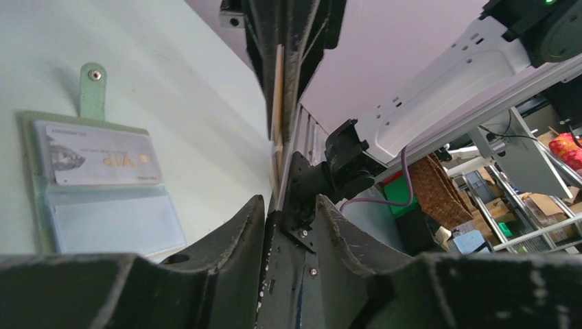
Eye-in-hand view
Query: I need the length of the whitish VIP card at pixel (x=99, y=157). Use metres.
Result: 0.086
